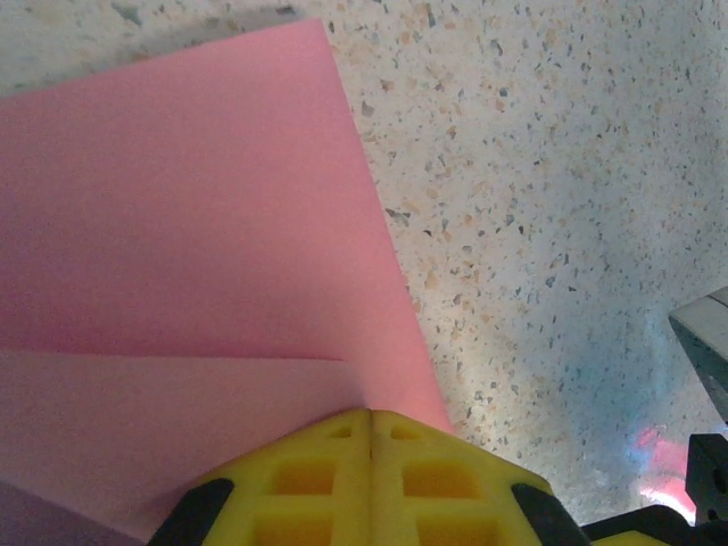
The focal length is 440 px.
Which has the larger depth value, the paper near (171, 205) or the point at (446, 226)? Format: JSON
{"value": "point at (446, 226)"}

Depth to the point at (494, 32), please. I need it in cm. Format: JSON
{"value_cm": 10.7}

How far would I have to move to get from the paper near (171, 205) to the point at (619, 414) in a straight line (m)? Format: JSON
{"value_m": 0.167}

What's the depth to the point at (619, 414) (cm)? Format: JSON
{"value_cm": 16.1}

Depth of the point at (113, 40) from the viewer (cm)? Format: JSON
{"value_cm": 6.3}

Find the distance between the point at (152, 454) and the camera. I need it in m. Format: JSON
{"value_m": 0.069}

